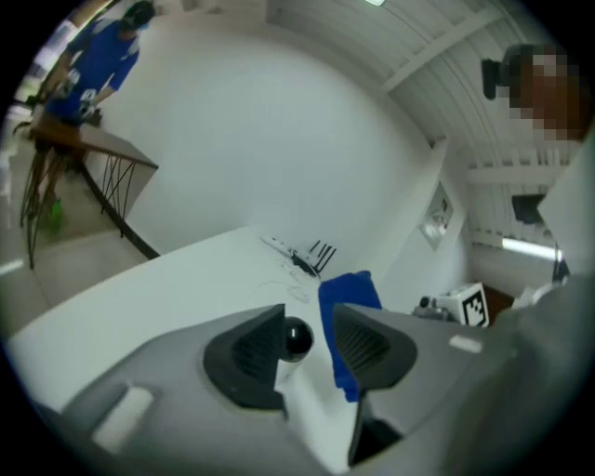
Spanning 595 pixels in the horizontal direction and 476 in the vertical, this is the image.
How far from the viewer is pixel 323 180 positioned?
40.74 inches

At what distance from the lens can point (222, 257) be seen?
0.409m

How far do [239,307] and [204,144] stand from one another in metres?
1.174

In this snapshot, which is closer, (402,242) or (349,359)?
(349,359)

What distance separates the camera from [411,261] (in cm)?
105.6

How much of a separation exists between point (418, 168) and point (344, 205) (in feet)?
3.237

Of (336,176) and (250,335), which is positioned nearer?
(250,335)

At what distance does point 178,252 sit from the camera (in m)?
0.282

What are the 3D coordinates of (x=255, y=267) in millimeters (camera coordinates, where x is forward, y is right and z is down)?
(502, -177, 118)

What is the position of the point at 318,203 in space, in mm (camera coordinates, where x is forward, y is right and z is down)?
(1060, 123, -253)

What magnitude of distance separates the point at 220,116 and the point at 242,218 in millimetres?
842

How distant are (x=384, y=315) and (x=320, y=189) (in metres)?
1.054

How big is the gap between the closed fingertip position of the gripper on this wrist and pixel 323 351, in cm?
29.4

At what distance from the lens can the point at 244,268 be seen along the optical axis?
0.447m

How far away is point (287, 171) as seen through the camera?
97.9 centimetres

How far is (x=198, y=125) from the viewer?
773 millimetres

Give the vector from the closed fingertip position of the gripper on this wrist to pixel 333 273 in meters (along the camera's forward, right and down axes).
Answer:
(1.069, 0.259, 0.278)

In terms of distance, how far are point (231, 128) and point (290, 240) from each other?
0.981m

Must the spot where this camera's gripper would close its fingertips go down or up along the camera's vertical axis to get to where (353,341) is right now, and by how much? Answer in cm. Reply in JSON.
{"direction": "down", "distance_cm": 1.9}

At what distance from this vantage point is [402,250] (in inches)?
40.01

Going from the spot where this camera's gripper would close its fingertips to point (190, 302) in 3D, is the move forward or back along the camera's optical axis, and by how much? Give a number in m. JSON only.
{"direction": "forward", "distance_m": 0.090}

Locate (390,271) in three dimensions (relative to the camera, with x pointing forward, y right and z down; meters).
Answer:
(1.033, 0.733, 0.301)

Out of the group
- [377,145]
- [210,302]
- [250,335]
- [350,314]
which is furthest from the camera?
[377,145]

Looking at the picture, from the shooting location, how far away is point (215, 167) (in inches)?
34.45

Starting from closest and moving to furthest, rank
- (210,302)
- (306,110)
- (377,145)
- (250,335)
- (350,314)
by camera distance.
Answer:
(250,335) → (350,314) → (210,302) → (306,110) → (377,145)

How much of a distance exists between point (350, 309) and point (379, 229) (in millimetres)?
1275
